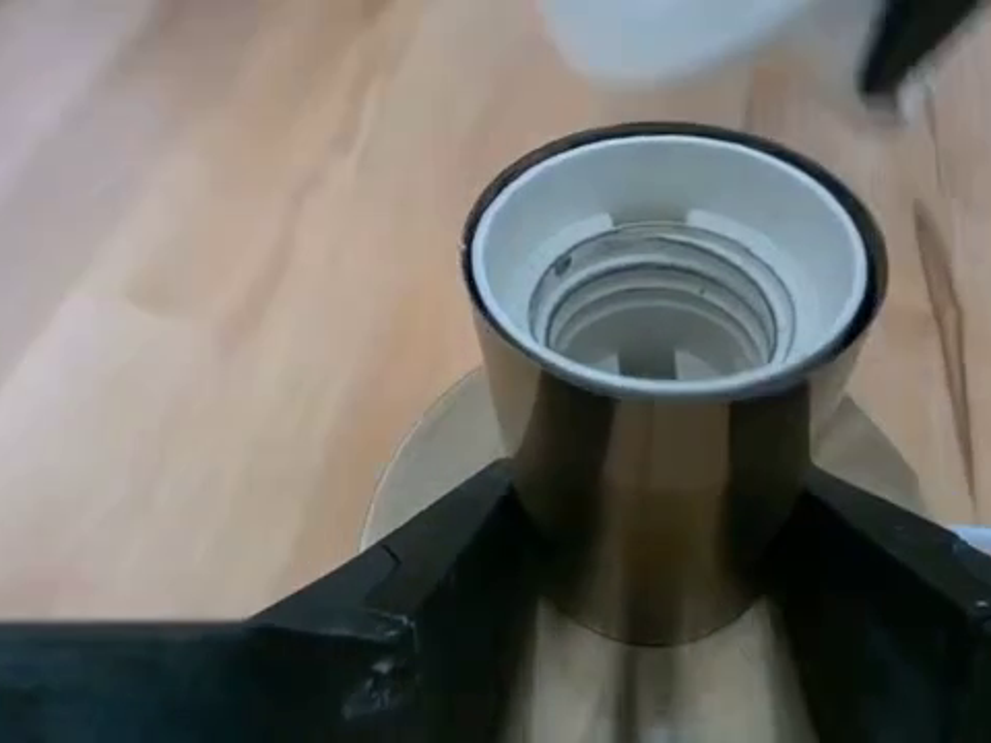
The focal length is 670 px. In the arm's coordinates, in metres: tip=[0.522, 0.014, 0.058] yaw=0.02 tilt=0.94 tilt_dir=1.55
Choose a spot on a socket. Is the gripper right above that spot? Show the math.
Socket: at (661, 393)
Where the gripper would land: (626, 591)
Gap right in the picture ≈ -0.006 m, after correcting for the viewing angle (in raw pixels, the point is right of the landing spot)
Gap up in the picture ≈ -0.012 m, after correcting for the viewing angle (in raw pixels, the point is above the landing spot)
Picture right, in the arm's axes = (cos(yaw), sin(yaw)) = (cos(0.02), sin(0.02)) = (1.000, 0.020)
Picture up, in the arm's axes = (-sin(yaw), cos(yaw)) = (-0.020, 1.000)
Move = gap right · picture right + gap up · picture up = -0.006 · (1.000, 0.020) + (-0.012) · (-0.020, 1.000) = (-0.006, -0.012) m
Goal = tip + move = (0.522, 0.014) + (-0.006, -0.012) = (0.516, 0.002) m
Length of the move = √((-0.006)² + (-0.012)²) = 0.013 m
Lined up (within 0.02 m)? 0.013 < 0.02, so yes
